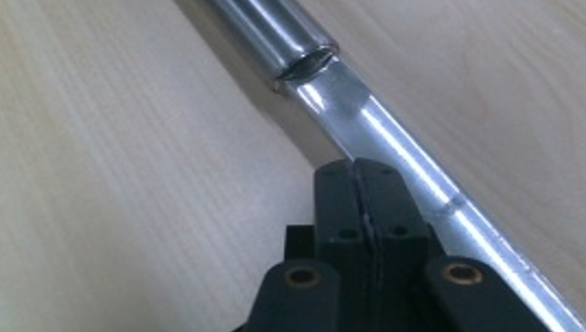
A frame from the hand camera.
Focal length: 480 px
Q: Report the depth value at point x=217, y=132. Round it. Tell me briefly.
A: Looks like 0.12 metres.
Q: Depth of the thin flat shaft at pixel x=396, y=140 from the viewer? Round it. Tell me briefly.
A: Estimated at 0.10 metres.
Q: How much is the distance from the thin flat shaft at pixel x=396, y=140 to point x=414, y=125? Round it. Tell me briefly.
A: roughly 0.03 metres
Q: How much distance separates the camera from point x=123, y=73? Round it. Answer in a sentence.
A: That's 0.13 metres.
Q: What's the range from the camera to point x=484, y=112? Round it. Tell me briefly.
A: Close to 0.13 metres.
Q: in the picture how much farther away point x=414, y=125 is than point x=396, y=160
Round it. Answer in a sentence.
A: I'd say 0.03 metres.
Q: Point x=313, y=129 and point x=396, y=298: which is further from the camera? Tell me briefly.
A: Probably point x=313, y=129.
